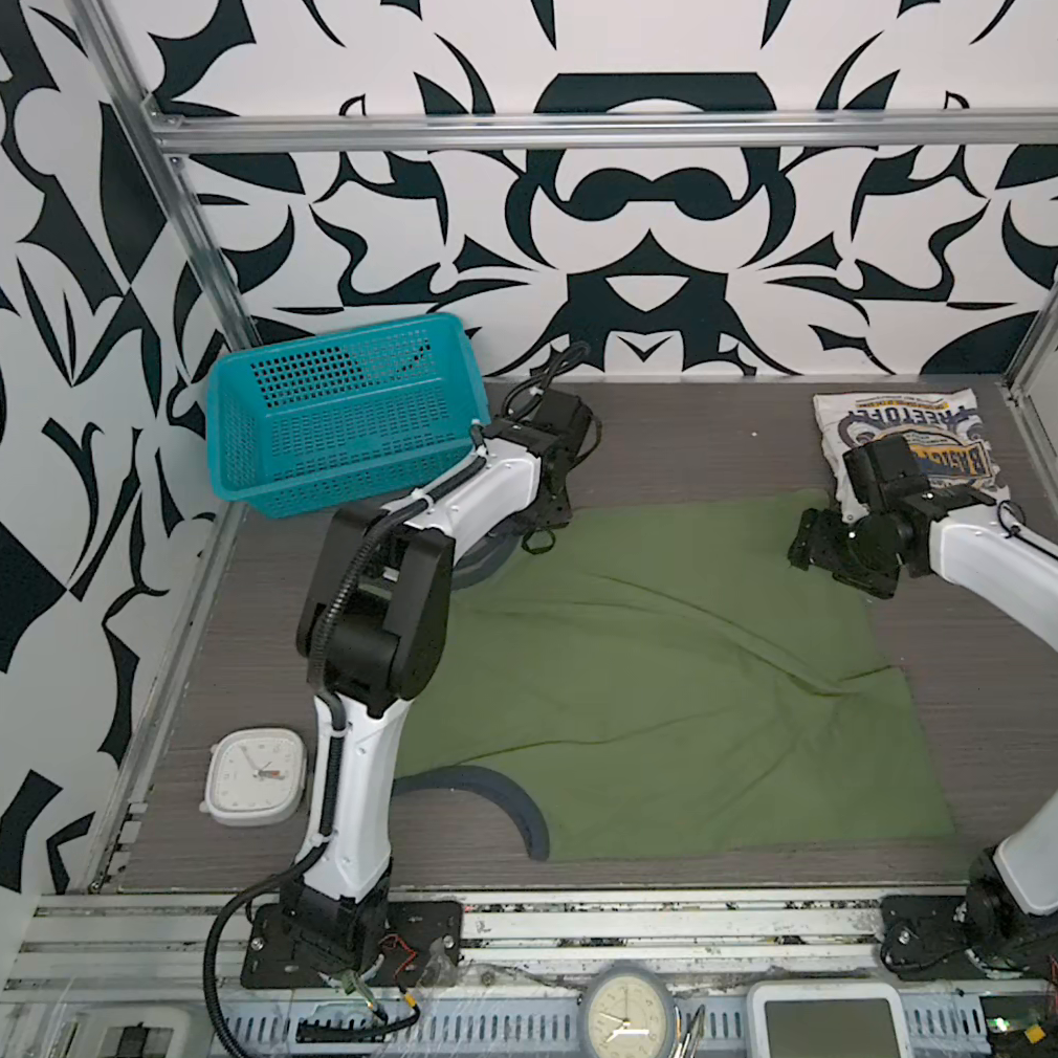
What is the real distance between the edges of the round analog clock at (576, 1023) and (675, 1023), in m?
0.08
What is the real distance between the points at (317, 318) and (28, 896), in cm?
76.4
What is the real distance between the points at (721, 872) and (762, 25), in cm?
90.1
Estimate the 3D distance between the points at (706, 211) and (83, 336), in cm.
75.9
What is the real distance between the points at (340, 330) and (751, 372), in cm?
63.6
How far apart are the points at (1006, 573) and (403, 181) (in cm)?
83.3
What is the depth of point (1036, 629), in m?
0.57
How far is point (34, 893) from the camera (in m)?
0.78
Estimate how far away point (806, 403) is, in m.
1.19
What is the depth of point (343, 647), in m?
0.56
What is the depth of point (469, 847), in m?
0.82
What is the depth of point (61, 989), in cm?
72.9
